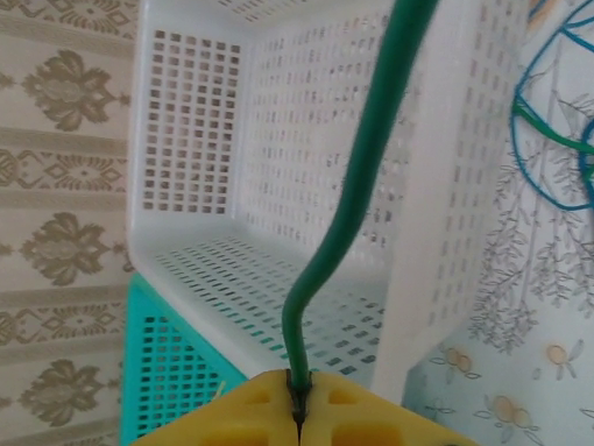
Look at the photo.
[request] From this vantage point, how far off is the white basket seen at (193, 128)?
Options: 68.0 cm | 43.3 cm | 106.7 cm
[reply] 43.3 cm
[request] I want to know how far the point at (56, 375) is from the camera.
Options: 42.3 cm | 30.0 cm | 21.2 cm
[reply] 42.3 cm
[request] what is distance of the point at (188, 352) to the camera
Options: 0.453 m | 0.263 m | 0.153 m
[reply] 0.453 m
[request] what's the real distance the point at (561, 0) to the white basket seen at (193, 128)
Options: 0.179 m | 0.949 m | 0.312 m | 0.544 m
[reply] 0.312 m
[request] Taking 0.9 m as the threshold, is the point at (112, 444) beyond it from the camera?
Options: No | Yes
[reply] No
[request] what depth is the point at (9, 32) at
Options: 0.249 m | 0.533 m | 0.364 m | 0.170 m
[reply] 0.364 m
